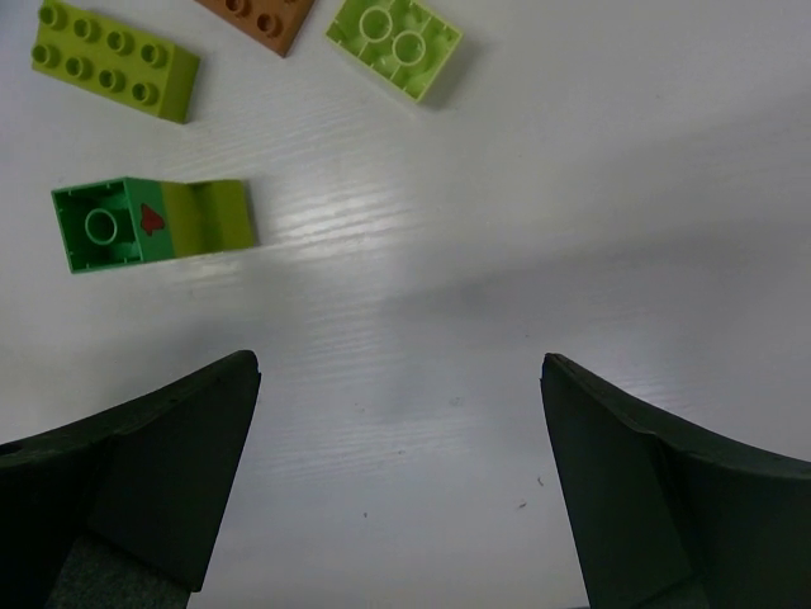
To guide a person at the camera from the yellow-green brick at pixel (136, 69) to the orange lego at pixel (271, 22), do I say go right or left?
right
Starting from the middle of the photo, should the arm slide left or right to touch the orange lego at pixel (271, 22)?
left
Laying a cloth over one half of the frame, left or right, which half leaves the yellow-green brick at pixel (136, 69) covered?
left
